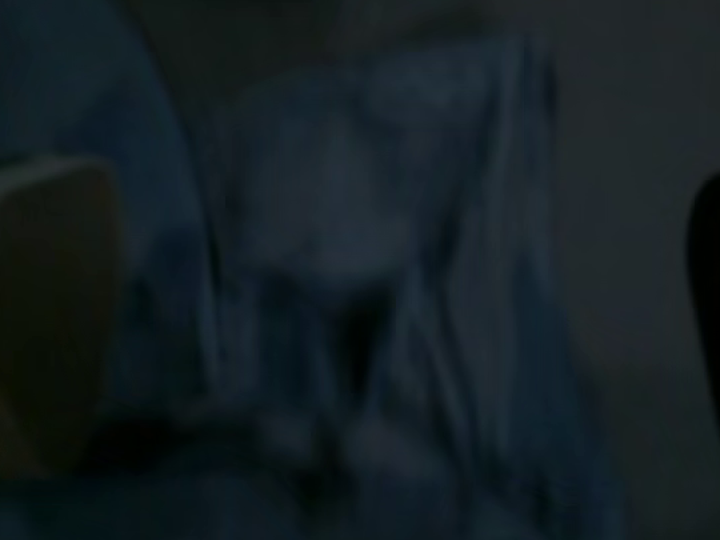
Range to the spot at pixel x=146, y=296? Roughly is fine. Tell me briefly.
Roughly 23 centimeters from the viewpoint.
Tell me how far it is between the spot at pixel x=535, y=122 and the spot at pixel x=206, y=519. Roughly is fine. Answer in a sentence.
It comes to 17 centimeters.
How much further from the camera does the spot at pixel x=660, y=303 appear to be than the spot at pixel x=76, y=67? Roughly is fine. Answer in a sentence.
It's 3 centimeters deeper.
Tell me the distance between the camera and the spot at pixel x=206, y=519. Roughly is fine. Answer in a sentence.
Its depth is about 24 centimeters.
Give me the depth of the spot at pixel x=535, y=122. Roughly is fine. Tell me briefly.
23 centimeters.
Along the viewing direction, how far away is the spot at pixel x=690, y=10? Roughly is fine. Answer in a sentence.
That's 23 centimeters.
Find the distance between the spot at pixel x=688, y=474 and the camera. Roughly is fine. Tell me briefly.
26 centimeters, roughly.
